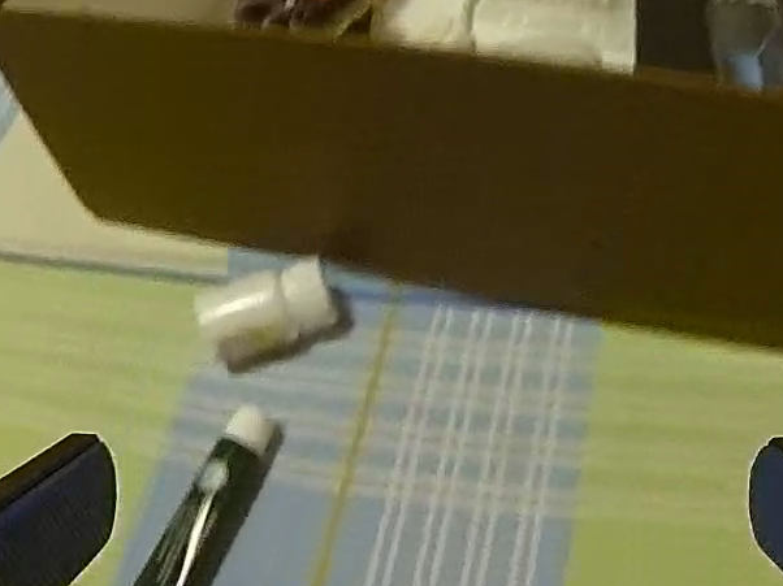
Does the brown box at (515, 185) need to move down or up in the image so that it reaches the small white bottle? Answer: Down.
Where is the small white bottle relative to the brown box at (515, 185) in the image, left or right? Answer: Left.
